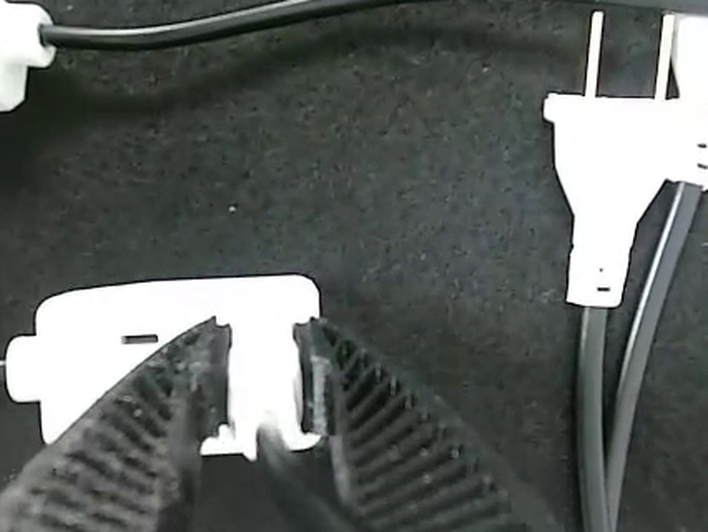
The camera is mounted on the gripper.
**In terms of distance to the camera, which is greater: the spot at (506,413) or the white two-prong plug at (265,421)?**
the spot at (506,413)

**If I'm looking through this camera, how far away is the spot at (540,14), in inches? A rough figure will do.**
about 5 inches

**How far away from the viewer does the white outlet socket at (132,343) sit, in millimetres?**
about 134 millimetres

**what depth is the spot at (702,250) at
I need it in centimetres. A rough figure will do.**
about 14 centimetres

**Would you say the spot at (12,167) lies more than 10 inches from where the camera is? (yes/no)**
no

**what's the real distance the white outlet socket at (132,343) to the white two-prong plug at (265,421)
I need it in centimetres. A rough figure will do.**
about 3 centimetres

